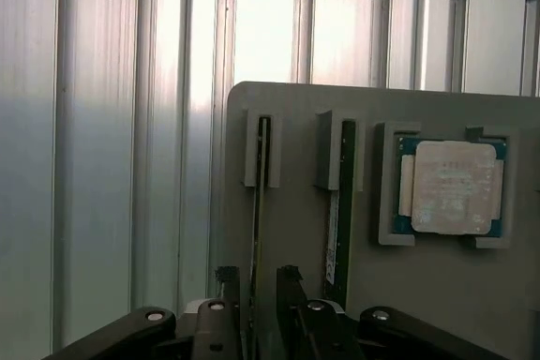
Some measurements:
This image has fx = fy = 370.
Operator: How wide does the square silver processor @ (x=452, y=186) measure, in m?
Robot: 0.040 m.
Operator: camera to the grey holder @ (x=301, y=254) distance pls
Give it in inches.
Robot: 7.1 in.
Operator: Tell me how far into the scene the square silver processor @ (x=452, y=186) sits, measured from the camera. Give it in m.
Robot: 0.169 m.
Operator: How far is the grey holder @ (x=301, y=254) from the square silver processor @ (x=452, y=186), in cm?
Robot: 7.7 cm.
